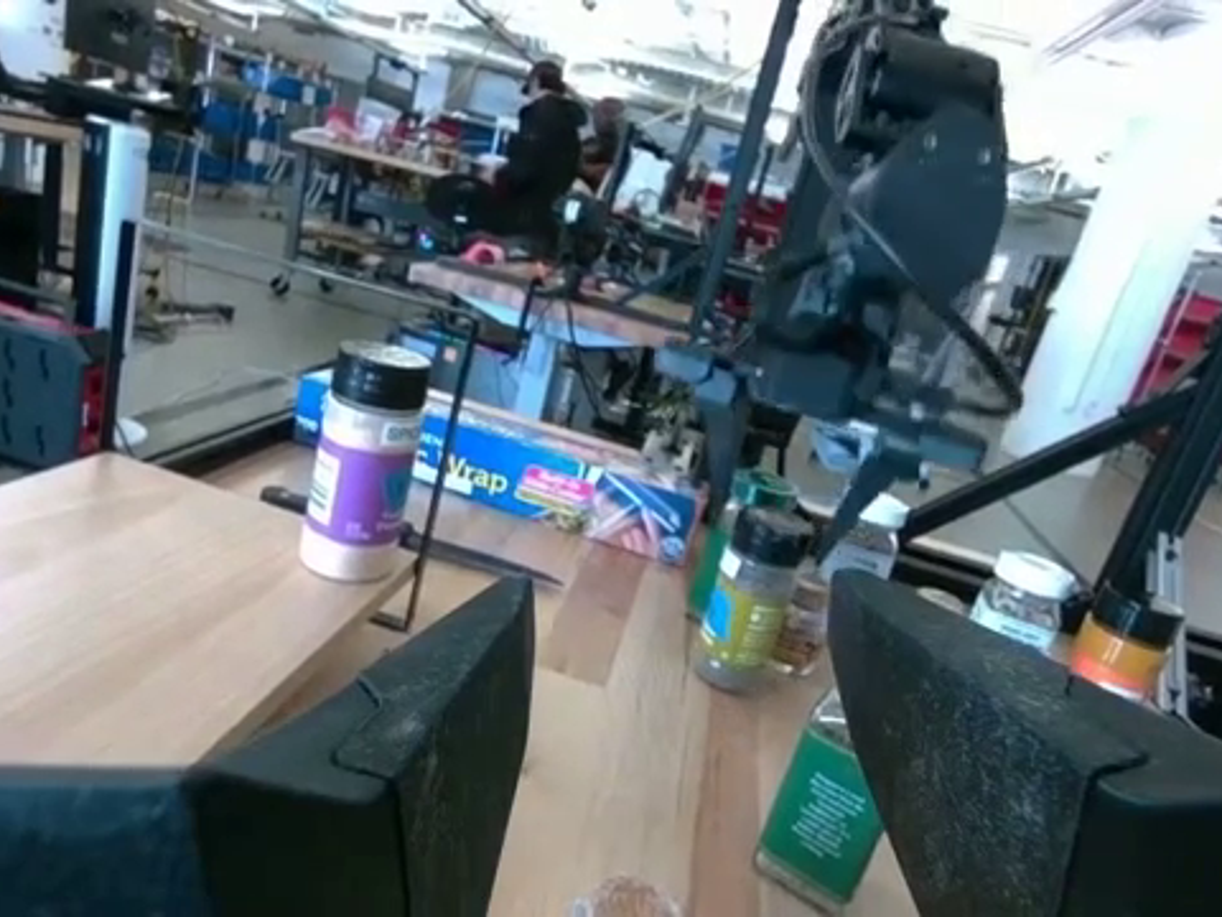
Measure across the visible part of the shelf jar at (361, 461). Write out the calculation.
Actual size ≈ 4.4 cm
Edges: (318, 453), (410, 471)
Apparent size = √((410 - 318)² + (471 - 453)²) = 94 px
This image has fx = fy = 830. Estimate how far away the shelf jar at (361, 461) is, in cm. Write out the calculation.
Depth = focal length × actual size / apparent size = 830 × 4.4 / 94 = 38.9 cm
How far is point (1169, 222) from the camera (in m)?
3.75
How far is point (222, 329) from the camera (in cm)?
389.4
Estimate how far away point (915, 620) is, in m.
0.09
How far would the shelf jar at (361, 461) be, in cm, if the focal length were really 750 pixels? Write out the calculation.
Depth = focal length × actual size / apparent size = 750 × 4.4 / 94 = 35.1 cm
